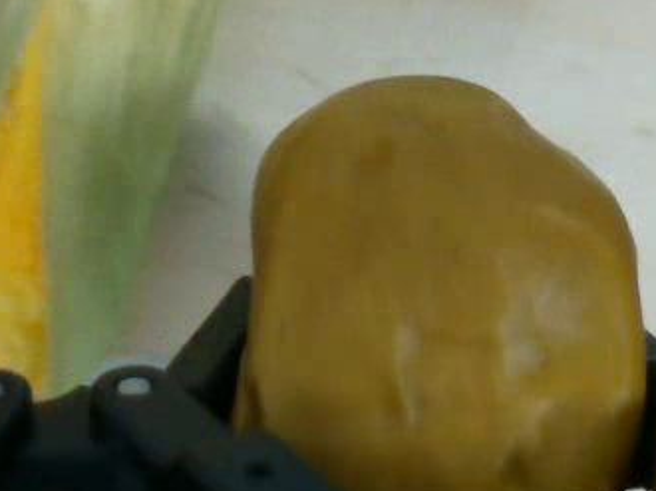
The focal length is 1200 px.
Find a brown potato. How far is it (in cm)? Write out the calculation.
Location: (442, 295)
Opposite edges: (253, 287), (639, 294)
Span in pixels = √((639 − 253)² + (294 − 287)²) = 386 px
True span ≈ 4.9 cm
Depth = focal length × true span / span in pixels = 1200 × 4.9 / 386 = 15.2 cm
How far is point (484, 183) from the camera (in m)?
0.16
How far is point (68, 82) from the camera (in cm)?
23.8
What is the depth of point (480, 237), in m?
0.15
